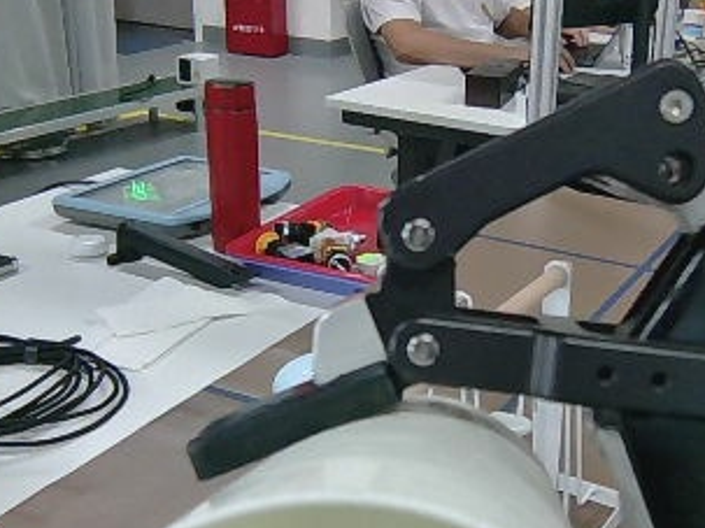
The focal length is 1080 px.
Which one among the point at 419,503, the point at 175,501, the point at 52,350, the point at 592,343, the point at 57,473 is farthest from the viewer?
the point at 52,350

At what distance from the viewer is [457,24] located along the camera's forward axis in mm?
2849

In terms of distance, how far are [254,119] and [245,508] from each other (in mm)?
1281

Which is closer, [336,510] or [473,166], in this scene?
[473,166]

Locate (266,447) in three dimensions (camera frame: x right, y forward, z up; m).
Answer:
(-0.014, 0.183, -0.031)

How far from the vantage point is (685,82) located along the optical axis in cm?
17.4

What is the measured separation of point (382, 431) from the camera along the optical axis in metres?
0.174

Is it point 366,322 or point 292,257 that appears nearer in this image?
point 366,322

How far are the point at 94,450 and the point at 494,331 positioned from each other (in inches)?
34.06

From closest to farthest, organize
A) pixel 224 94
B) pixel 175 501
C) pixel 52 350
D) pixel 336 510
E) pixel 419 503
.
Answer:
pixel 419 503, pixel 336 510, pixel 175 501, pixel 52 350, pixel 224 94

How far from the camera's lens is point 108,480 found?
0.803 metres

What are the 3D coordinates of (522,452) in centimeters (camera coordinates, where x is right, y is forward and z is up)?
(3.1, 19.3, -3.4)

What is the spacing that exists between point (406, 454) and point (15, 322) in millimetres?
1149

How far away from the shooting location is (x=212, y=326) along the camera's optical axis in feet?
4.036

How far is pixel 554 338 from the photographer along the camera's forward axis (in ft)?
0.568

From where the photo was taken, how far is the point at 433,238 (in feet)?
0.587

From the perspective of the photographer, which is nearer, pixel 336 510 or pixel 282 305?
pixel 336 510

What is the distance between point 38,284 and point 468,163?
4.020 ft

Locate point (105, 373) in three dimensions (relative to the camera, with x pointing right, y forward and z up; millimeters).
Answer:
(-243, 1116, -110)

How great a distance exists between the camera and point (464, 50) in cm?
266.6

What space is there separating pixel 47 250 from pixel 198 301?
0.885 feet

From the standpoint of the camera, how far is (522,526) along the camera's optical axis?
14.6cm

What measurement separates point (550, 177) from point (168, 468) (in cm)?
67.9
